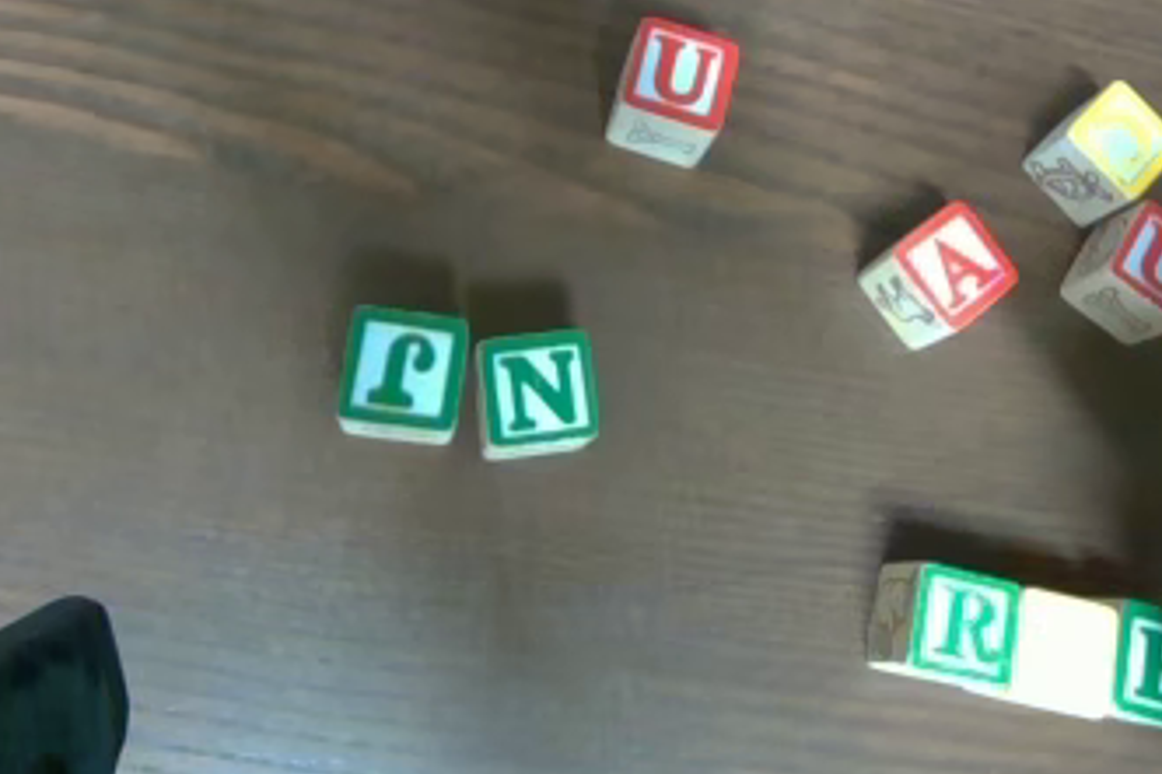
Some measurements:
the red-lettered cube at (939, 278) aperture needed: 38 mm.
